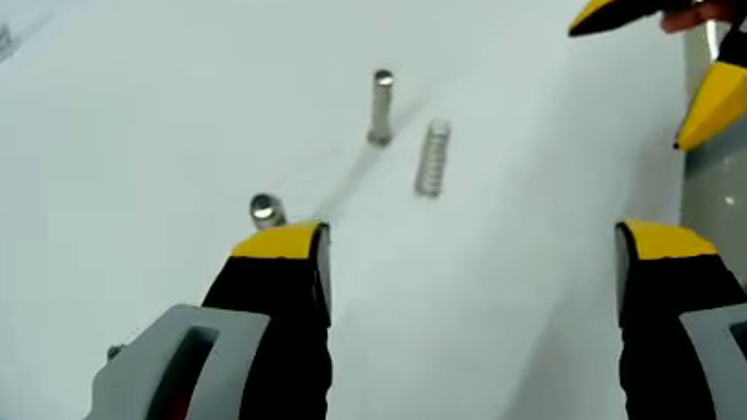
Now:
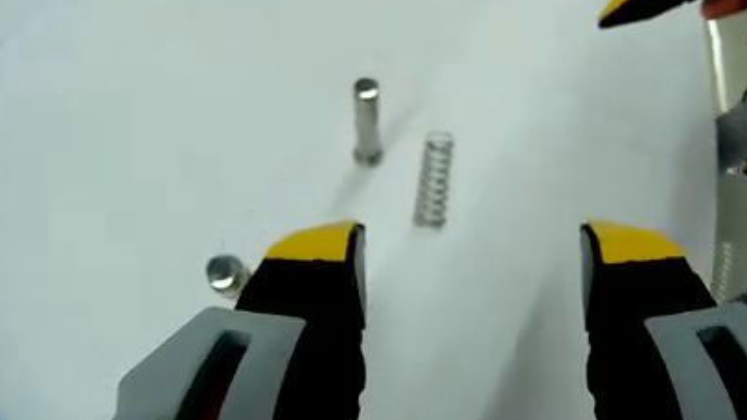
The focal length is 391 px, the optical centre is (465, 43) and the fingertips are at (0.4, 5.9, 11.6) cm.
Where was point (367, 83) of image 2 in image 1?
[384, 74]
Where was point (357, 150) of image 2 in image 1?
[371, 132]
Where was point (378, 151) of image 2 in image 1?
[388, 135]
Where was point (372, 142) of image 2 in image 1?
[384, 127]
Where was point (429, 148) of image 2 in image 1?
[430, 134]
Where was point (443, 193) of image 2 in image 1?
[440, 170]
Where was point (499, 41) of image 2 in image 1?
[496, 52]
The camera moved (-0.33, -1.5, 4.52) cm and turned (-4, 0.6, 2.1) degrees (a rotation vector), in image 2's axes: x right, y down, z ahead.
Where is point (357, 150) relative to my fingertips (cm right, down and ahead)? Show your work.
Match in image 1: (371, 132)
Lens distortion: small
Without the rotation = (371, 132) rotated by (4, -0.6, -2.1) degrees = (371, 107)
Parallax in y = 107 - 150 = -43 px
Pixels from centre = 107 - 43 = 64 px
Depth = (focal length × move down - pixels from centre × move ahead) / parallax = (391 × (-1.5) - 64 × 4.52) / (-43) = (-586.5 - 289.28) / (-43) = -875.78 / (-43) = 20.4 cm
Right of the camera ≈ -5.9 cm
Down from the camera ≈ 5.8 cm
Offset = (right, down, depth) - fingertips = (-5.9, 5.8, 20.4) - (0.4, 5.9, 11.6) = (-6.3, -0.1, 8.8) cm
If I closed now, would that point be between the fingertips? no
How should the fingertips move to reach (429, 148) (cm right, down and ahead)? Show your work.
Match in image 1: (430, 134)
Lens distortion: small
Without the rotation = (430, 134) rotated by (4, -0.6, -2.1) degrees = (429, 107)
Parallax in y = 107 - 148 = -41 px
Pixels from centre = 107 - 43 = 64 px
Depth = (focal length × move down - pixels from centre × move ahead) / parallax = (391 × (-1.5) - 64 × 4.52) / (-41) = (-586.5 - 289.28) / (-41) = -875.78 / (-41) = 21.4 cm
Right of the camera ≈ -2.0 cm
Down from the camera ≈ 5.9 cm
Offset = (right, down, depth) - fingertips = (-2.0, 5.9, 21.4) - (0.4, 5.9, 11.6) = (-2.4, 0.0, 9.8) cm
If I closed now, would that point be between the fingertips? no
